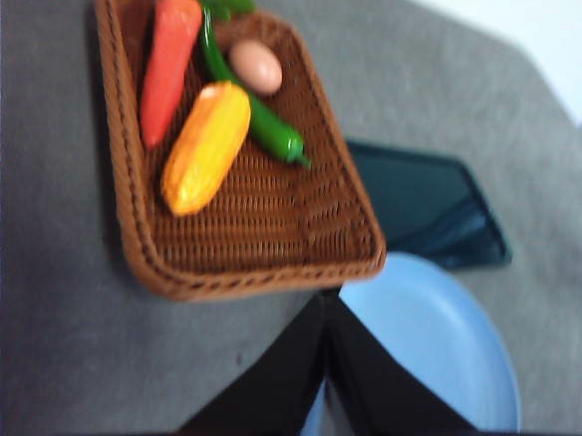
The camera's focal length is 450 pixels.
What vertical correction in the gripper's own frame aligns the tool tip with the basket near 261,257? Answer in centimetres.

Down 10.1 cm

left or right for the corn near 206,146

Left

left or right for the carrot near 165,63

Left

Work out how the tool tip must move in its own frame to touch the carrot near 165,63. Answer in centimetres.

Left 13.0 cm, up 4.5 cm, forward 27.5 cm

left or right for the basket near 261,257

Left

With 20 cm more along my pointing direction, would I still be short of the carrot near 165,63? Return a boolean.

True

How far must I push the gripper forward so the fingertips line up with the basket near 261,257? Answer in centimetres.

Around 21.8 cm

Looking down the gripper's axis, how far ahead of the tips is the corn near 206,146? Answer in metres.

Around 0.218 m

